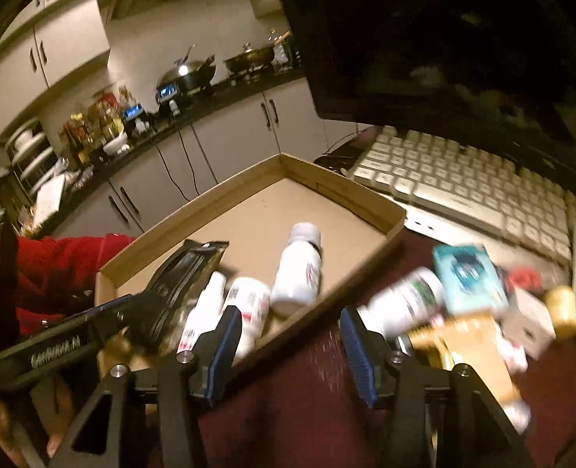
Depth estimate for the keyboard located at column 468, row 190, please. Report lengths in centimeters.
Approx. 20.2 centimeters
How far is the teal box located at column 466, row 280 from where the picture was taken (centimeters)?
Approx. 14.5 centimeters
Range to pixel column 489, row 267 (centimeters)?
Approx. 14.4 centimeters
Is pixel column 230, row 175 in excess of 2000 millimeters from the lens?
No
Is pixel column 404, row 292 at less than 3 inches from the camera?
No
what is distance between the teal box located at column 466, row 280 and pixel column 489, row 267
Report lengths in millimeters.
Approx. 30 millimeters
